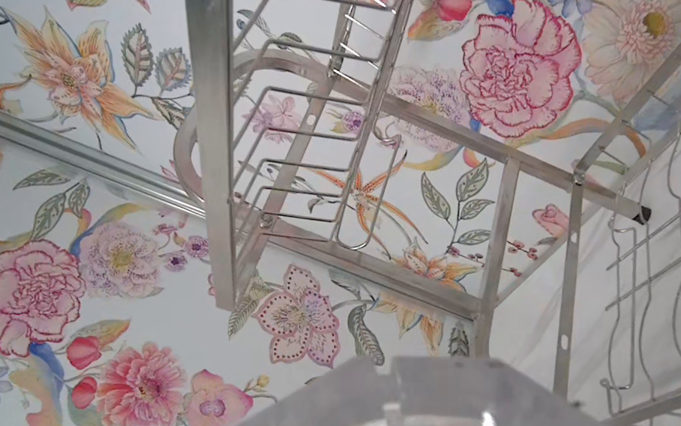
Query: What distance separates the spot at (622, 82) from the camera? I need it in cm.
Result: approximately 50.0cm
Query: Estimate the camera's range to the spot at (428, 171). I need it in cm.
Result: approximately 70.4cm
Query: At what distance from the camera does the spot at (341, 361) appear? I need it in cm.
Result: approximately 83.7cm
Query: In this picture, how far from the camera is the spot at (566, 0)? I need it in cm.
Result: approximately 47.3cm
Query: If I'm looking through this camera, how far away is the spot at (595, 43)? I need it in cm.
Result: approximately 48.7cm
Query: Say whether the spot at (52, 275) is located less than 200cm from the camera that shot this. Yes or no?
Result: yes
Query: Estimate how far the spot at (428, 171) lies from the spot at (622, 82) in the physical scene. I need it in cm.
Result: approximately 27.5cm
